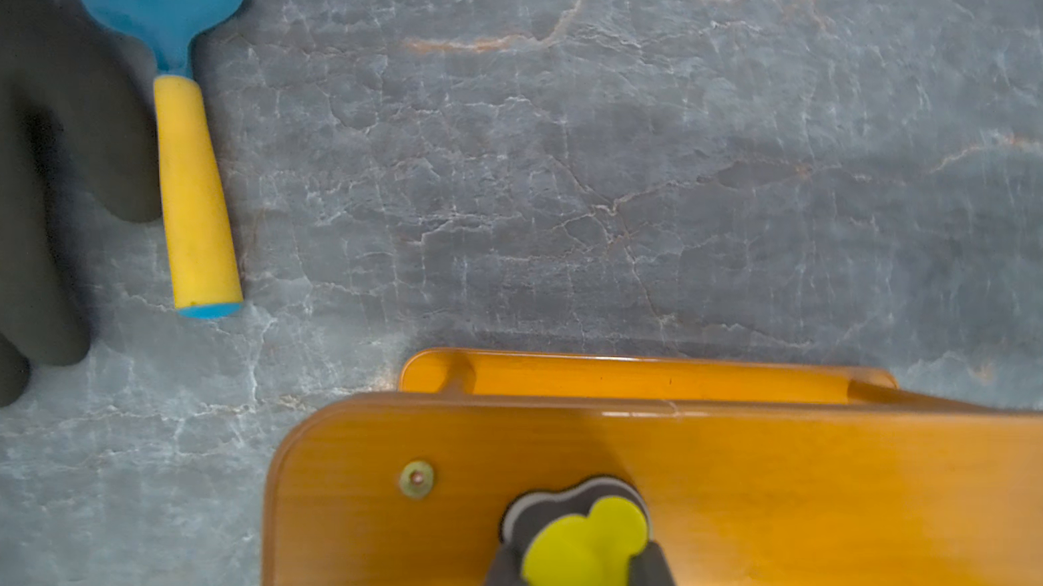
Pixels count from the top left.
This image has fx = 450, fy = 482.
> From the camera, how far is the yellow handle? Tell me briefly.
About 199 mm from the camera.
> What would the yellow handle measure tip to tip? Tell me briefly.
I'd put the yellow handle at 103 mm.
